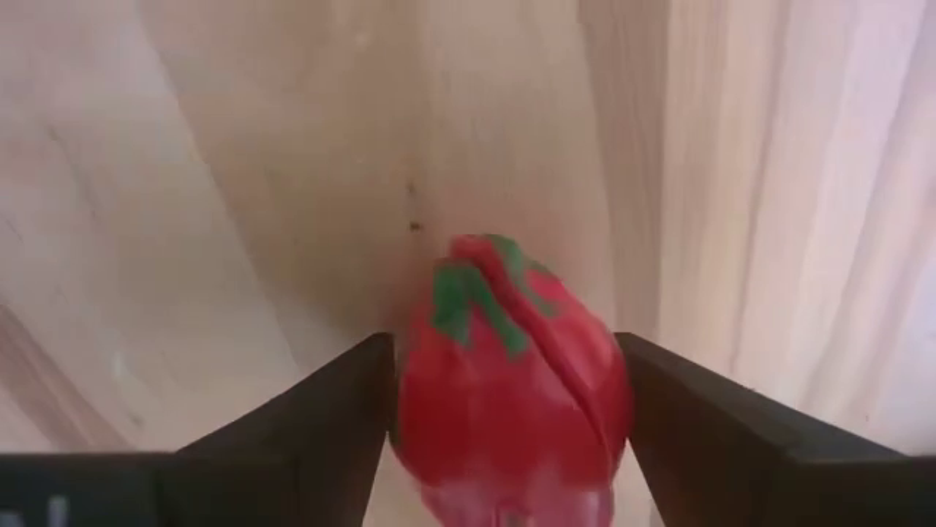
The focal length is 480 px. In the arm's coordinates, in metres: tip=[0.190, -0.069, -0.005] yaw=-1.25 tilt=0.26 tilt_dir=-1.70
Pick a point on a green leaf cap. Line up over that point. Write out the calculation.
Green leaf cap: at (455, 300)
Where the gripper would land: (509, 348)
Gap right in the image ≈ -0.014 m
Gap up in the image ≈ 0.021 m
Image right, in the arm's axes = (cos(yaw), sin(yaw)) = (cos(-1.25), sin(-1.25)) = (0.315, -0.949)
Image up, in the arm's axes = (-sin(yaw), cos(yaw)) = (0.949, 0.315)
Move = gap right × image right + gap up × image up = -0.014 × (0.315, -0.949) + 0.021 × (0.949, 0.315) = (0.016, 0.020) m
Goal = tip + move = (0.190, -0.069) + (0.016, 0.020) = (0.206, -0.049) m
Distance to move = √(0.016² + 0.020²) = 0.026 m
Lined up already (within 0.02 m)? 0.026 ≥ 0.02, so no
